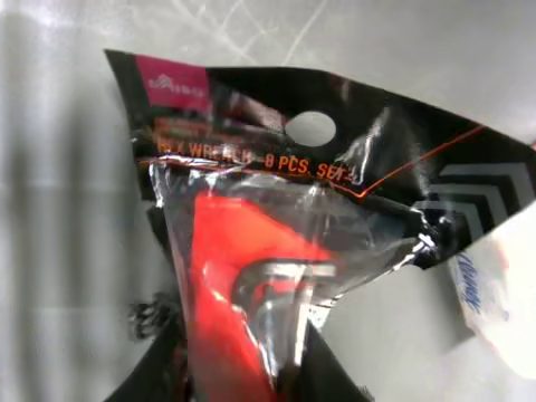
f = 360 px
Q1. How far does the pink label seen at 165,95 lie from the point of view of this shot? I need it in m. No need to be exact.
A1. 0.08

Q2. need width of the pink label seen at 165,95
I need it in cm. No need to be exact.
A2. 1

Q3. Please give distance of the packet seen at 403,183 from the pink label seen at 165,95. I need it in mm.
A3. 61

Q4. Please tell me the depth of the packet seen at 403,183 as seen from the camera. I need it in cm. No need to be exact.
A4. 9

